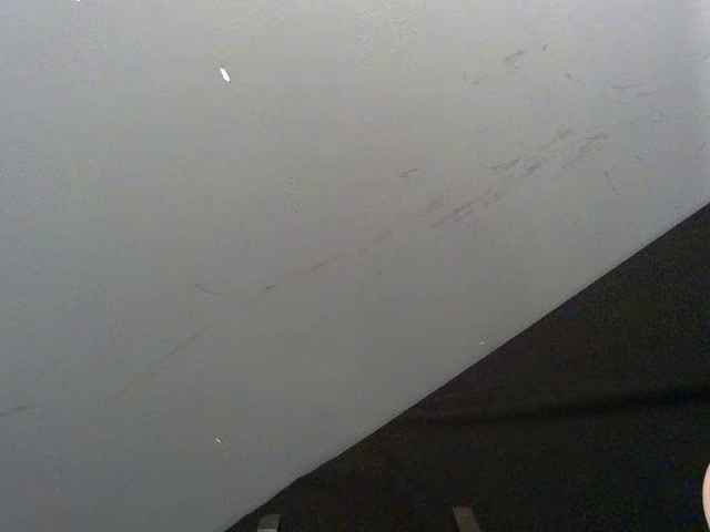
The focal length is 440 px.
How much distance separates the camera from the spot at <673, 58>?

Looks like 48.6 centimetres.

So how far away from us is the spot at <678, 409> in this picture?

It's 29.4 centimetres away.

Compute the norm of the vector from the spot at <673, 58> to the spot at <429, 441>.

Around 49.7 centimetres.

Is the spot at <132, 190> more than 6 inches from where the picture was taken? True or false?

True

